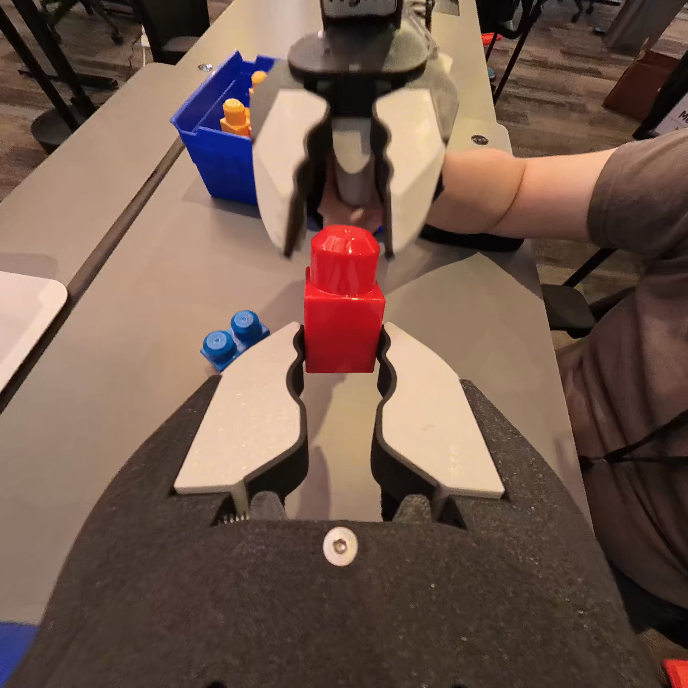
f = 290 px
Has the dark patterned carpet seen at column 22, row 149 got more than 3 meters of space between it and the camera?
no

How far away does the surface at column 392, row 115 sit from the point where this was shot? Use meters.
roughly 0.129 meters

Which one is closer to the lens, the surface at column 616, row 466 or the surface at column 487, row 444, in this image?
the surface at column 487, row 444

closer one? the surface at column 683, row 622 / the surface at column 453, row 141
the surface at column 683, row 622

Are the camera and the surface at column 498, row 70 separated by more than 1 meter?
yes

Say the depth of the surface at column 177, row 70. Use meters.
roughly 0.592 meters

